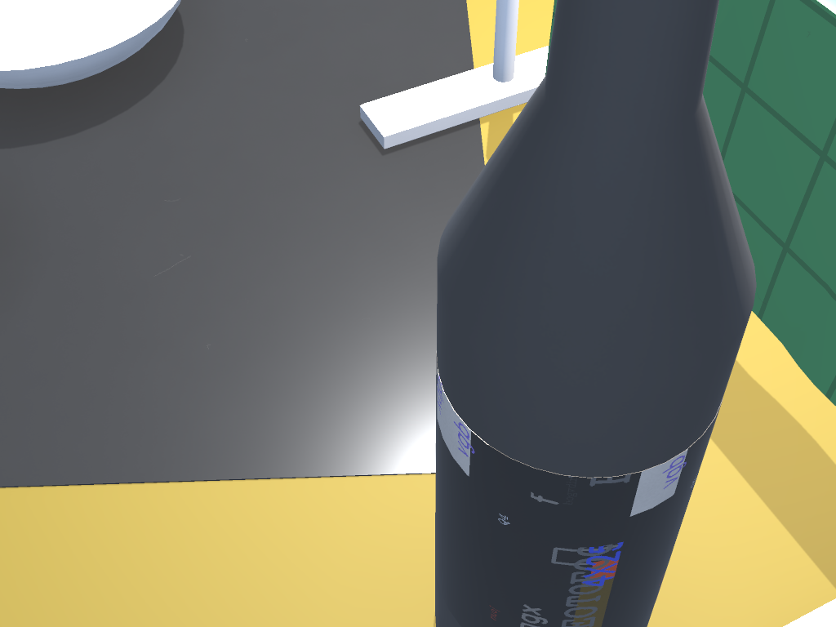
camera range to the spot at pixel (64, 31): 64.5cm
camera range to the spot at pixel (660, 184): 21.9cm
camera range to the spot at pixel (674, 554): 41.7cm
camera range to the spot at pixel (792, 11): 36.5cm
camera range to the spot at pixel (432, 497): 43.5cm
